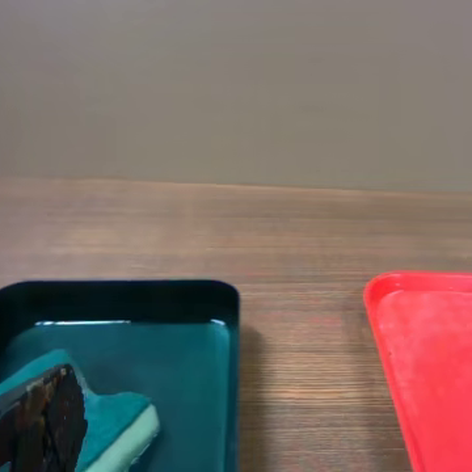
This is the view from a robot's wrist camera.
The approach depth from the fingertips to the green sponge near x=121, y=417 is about 0.098 m.
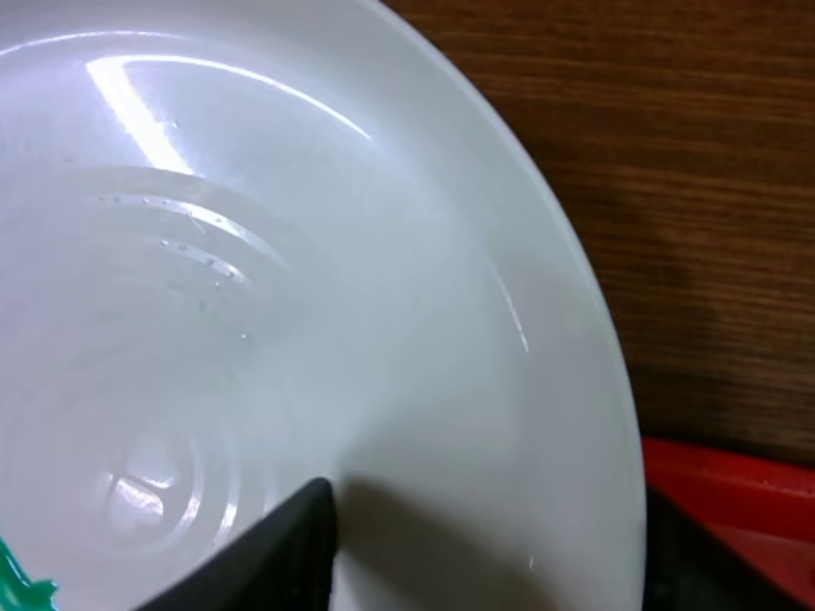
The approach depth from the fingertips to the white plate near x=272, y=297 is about 0.025 m.
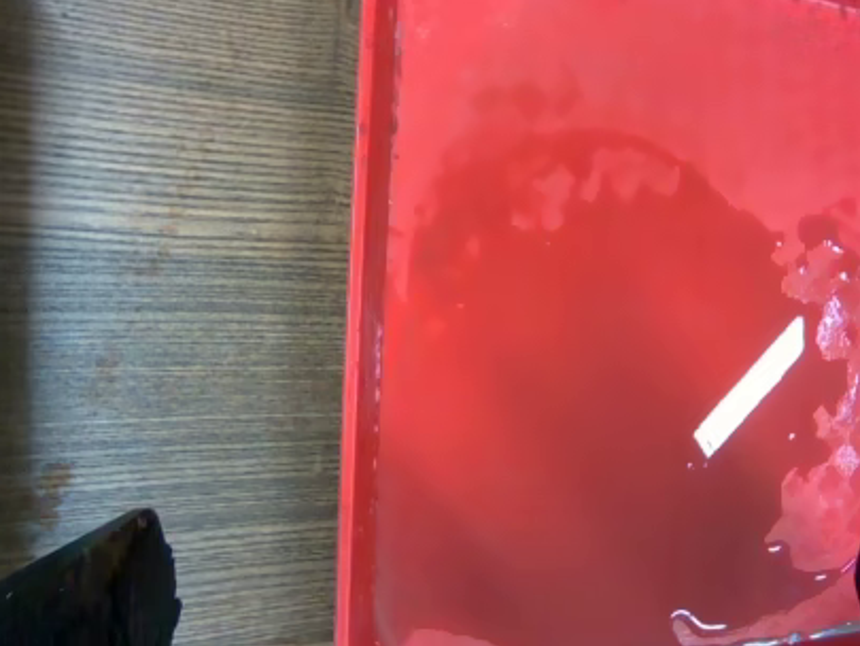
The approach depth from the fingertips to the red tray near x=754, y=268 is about 0.185 m.
